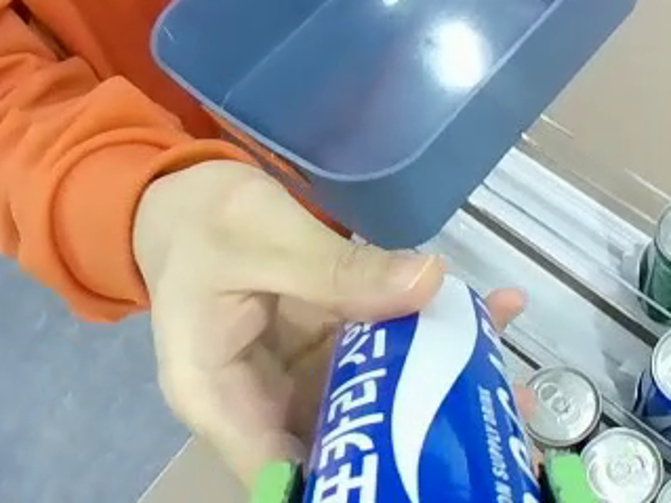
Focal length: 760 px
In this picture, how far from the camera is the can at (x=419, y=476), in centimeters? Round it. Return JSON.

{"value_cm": 12}

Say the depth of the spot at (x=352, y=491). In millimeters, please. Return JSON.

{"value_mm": 120}

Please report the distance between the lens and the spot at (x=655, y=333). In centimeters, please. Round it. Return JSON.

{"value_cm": 56}

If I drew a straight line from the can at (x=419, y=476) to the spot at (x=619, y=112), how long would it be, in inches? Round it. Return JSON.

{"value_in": 24}

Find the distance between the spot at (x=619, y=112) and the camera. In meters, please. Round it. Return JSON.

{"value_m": 0.65}

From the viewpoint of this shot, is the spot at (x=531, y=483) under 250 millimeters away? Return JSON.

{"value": true}

